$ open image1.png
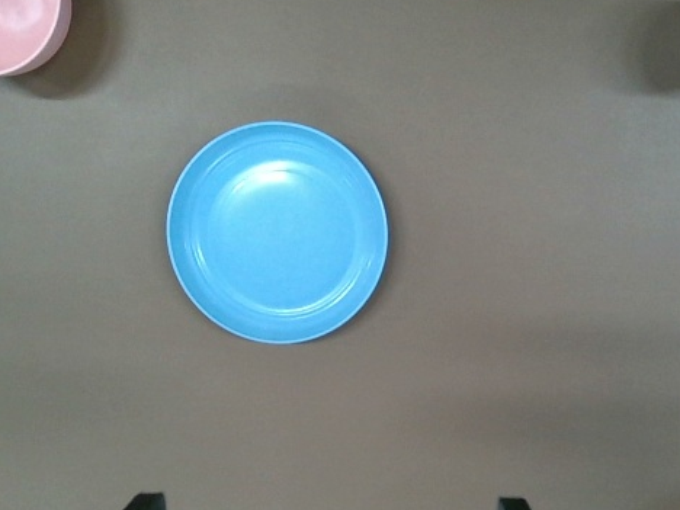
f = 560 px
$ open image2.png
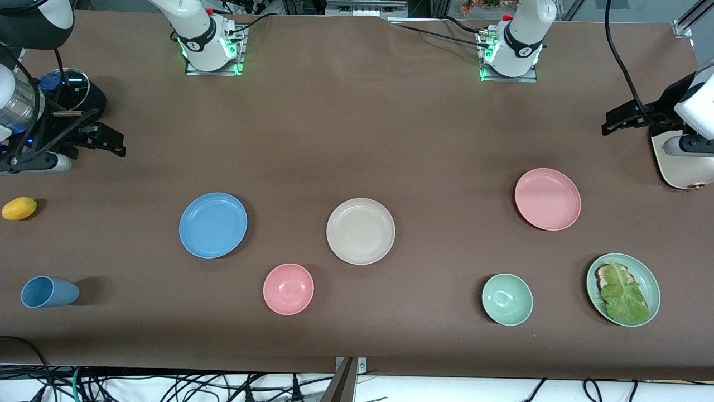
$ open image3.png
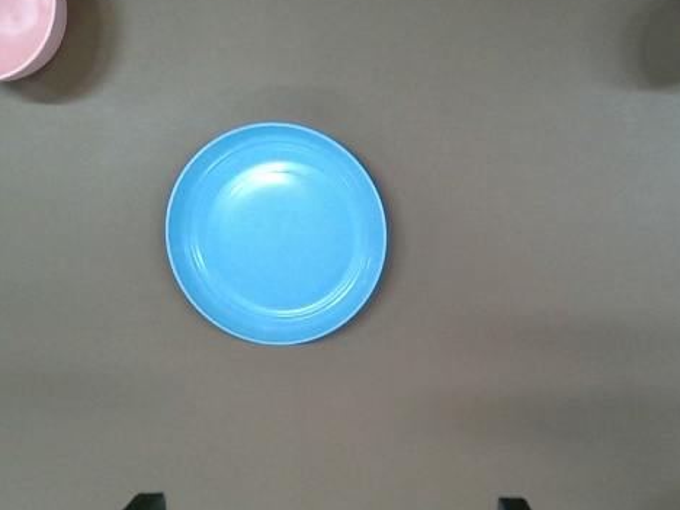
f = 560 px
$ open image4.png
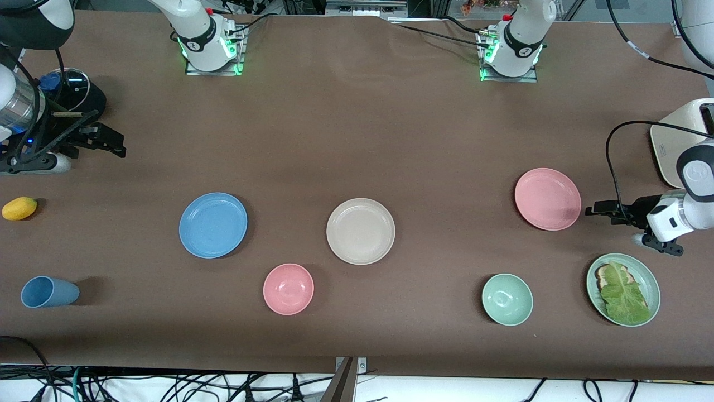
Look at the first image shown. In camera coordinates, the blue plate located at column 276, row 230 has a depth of 52.2 centimetres.
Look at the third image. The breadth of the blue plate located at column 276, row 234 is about 20.1 centimetres.
